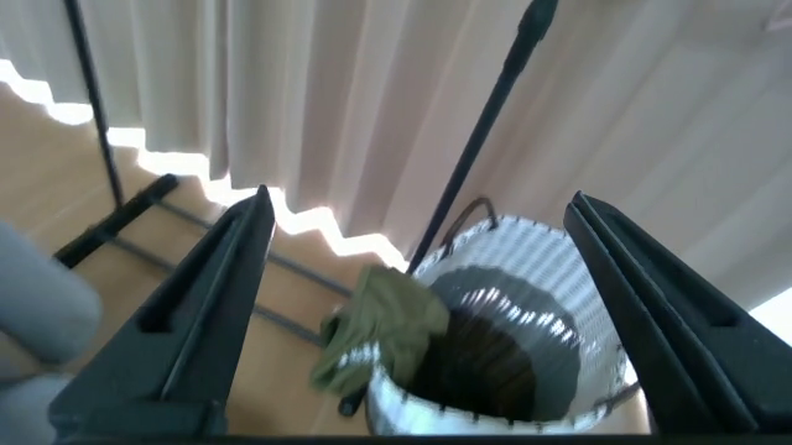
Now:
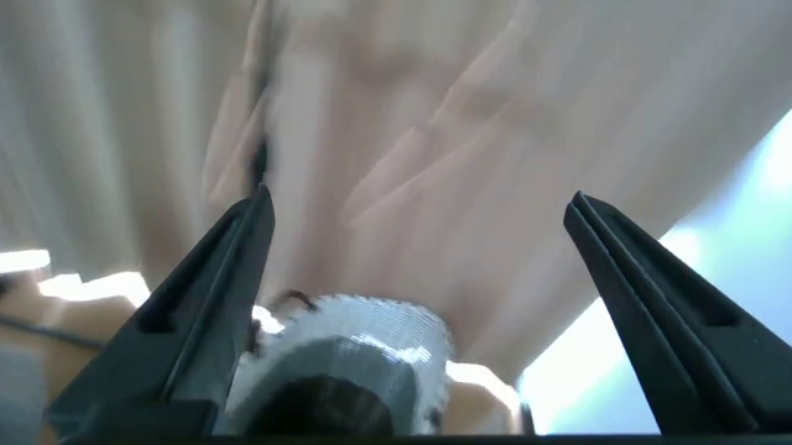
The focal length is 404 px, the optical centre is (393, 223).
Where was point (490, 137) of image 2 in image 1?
[704, 56]
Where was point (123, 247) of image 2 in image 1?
[284, 148]
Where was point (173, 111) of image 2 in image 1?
[379, 0]
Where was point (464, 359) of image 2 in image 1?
hidden
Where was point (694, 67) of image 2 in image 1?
out of view
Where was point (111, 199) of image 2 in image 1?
[293, 92]
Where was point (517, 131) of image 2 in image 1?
[741, 50]
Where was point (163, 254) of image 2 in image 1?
[321, 159]
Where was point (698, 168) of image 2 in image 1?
out of view
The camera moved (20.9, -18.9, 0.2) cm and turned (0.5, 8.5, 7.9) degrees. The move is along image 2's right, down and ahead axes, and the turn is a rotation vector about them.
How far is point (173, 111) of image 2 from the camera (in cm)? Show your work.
Same point in image 1: (379, 0)
Lens distortion: small
With the camera's turn undone = (379, 0) rotated by (-0.5, -8.5, -7.9) degrees = (288, 8)
Disparity in x = 288 − 173 = 115 px
Pixels from centre = 288 − 393 = -105 px
Depth = (focal length × move right − pixels from centre × move ahead) / disparity = (404 × 20.9 − (-105) × 0.2) / 115 = (8443.6 − (-21)) / 115 = 8464.6 / 115 = 73.6 cm
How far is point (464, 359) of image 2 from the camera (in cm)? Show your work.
Same point in image 1: hidden, so can't triangulate
Depth by eye ≈ 123.9 cm
